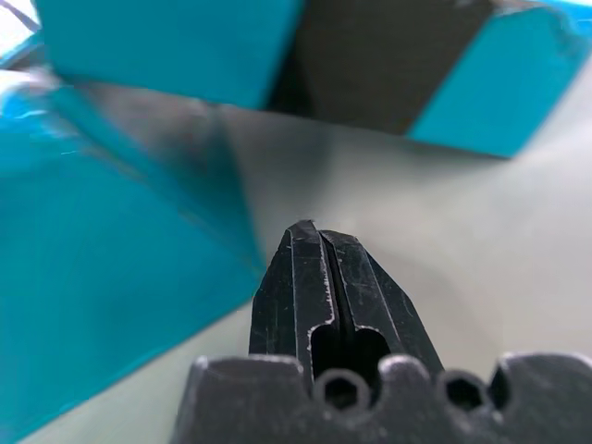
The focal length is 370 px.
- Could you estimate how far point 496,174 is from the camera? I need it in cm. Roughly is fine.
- 10 cm
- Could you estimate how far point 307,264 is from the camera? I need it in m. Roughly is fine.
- 0.07 m
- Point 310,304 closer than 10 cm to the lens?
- yes
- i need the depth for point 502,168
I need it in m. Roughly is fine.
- 0.10 m
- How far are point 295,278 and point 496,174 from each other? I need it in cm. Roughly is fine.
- 7 cm
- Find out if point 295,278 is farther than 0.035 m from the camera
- yes
